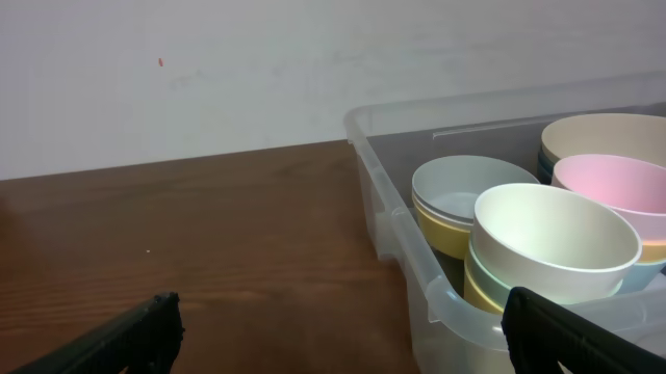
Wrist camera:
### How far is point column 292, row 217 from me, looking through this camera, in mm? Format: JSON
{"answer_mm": 427}

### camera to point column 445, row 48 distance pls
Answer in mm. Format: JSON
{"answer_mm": 552}

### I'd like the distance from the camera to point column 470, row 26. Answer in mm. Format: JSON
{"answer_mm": 539}

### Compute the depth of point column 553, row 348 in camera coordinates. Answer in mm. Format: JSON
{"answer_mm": 64}

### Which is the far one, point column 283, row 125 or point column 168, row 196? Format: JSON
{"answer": "point column 283, row 125"}

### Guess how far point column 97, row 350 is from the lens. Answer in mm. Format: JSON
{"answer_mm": 64}

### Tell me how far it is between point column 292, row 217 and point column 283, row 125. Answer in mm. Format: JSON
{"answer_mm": 224}

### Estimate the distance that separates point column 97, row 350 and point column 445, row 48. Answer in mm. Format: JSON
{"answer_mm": 597}

